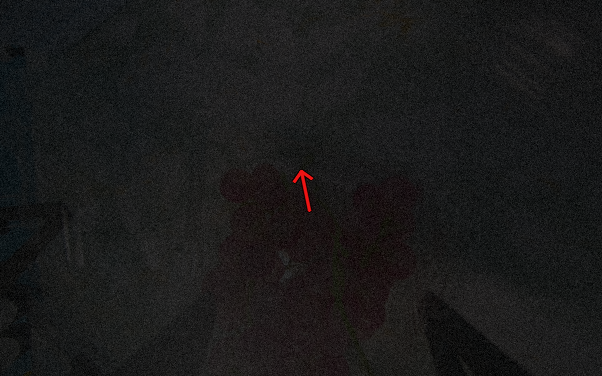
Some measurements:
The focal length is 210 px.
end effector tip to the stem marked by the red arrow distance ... 83 millimetres
